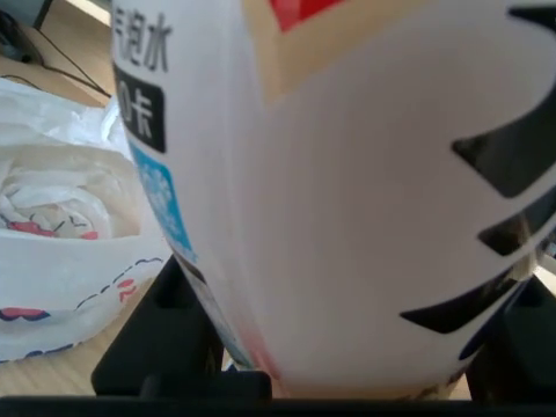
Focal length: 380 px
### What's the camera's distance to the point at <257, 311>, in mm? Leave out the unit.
63

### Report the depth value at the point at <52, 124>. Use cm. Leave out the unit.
41

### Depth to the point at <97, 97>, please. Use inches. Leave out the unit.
30

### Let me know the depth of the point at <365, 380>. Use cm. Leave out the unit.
7

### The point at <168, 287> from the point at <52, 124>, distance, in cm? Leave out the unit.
40

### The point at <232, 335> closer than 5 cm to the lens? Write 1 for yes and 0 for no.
0

